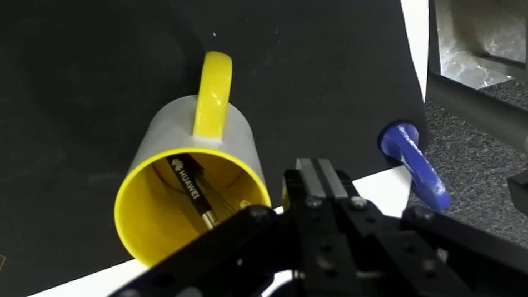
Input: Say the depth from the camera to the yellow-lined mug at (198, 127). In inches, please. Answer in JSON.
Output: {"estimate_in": 7.9}
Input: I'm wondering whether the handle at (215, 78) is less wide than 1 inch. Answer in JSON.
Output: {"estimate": true}
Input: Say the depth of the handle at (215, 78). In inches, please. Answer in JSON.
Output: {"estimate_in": 8.0}
